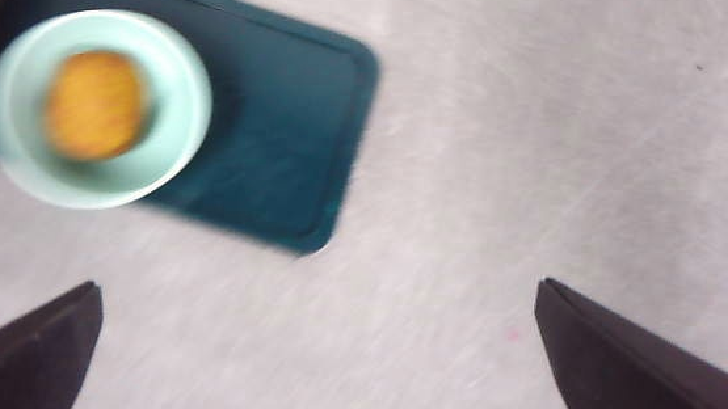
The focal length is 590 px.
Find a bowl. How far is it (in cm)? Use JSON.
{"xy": [175, 119], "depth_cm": 38.0}
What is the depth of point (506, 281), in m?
0.418
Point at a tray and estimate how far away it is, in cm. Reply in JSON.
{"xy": [283, 134], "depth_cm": 41.5}
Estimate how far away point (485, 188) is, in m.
0.429
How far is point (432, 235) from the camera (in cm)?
41.8
